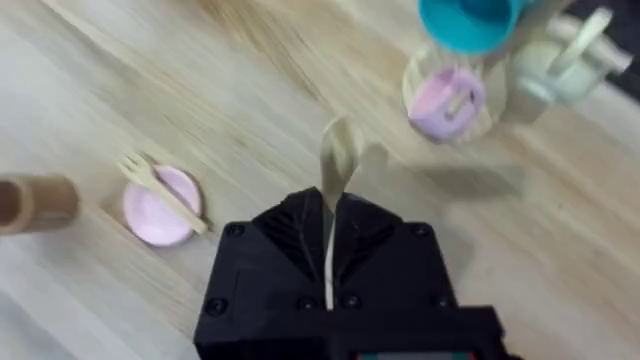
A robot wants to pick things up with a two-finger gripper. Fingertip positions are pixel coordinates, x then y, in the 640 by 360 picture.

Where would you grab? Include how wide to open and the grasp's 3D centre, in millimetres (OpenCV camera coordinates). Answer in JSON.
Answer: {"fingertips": [[123, 208], [203, 183]], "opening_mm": 90, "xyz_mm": [-167, 22, 380]}

